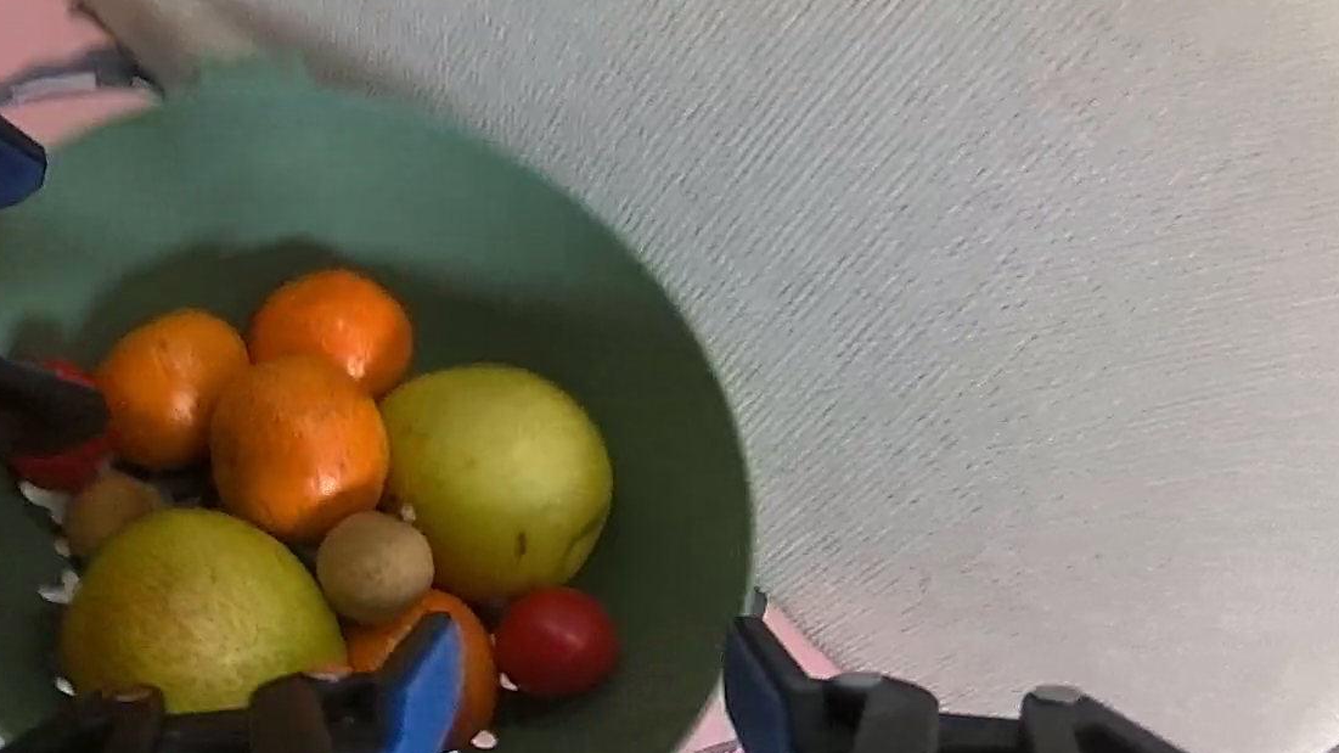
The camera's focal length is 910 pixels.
1. Using the green bowl at (253,180) as the anchor, say whether the red cherry tomato-like fruit at (557,646) is right or left of it in the image.
Right.
2. From what you can see on screen, is the small pale round fruit at (375,565) up or down from the green bowl at (253,180)?
Down.
3. Is it left or right that the small pale round fruit at (375,565) needs to move in order to be horizontally centred in the image?
Right.
4. Is the red cherry tomato-like fruit at (557,646) narrow enough for the jaws at an opening of 0.47 inches? (yes/no)
No.
5. If someone slid the red cherry tomato-like fruit at (557,646) over to the green bowl at (253,180), would it travel up or down in the frame?
Up.
